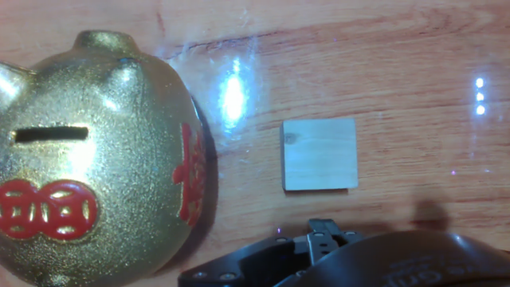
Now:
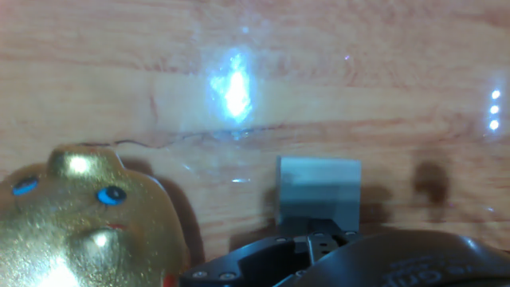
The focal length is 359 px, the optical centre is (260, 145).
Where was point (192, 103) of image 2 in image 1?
[195, 16]
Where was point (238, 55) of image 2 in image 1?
out of view
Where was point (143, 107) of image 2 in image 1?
[152, 23]
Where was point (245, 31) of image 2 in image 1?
out of view
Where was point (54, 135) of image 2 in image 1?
hidden
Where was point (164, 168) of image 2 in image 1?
hidden
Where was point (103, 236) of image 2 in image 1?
[132, 71]
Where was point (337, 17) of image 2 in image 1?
out of view
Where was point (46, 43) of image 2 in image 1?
out of view
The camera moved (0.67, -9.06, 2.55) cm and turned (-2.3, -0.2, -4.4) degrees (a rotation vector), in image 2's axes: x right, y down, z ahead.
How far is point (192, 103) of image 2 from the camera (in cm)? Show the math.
Match in image 1: (195, 16)
Lens distortion: small
With the camera's turn undone = (195, 16) rotated by (2.3, 0.2, 4.4) degrees = (206, -5)
Parallax in y = -5 - 103 = -108 px
Pixels from centre = -5 - 145 = -150 px
Depth = (focal length * move down - pixels from centre * move ahead) / parallax = (359 * (-9.06) - (-150) * 2.55) / (-108) = (-3252.54 - (-382.5)) / (-108) = -2870.04 / (-108) = 26.6 cm
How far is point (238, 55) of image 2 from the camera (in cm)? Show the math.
Match in image 1: out of view, so can't triangulate
Depth: about 26.9 cm
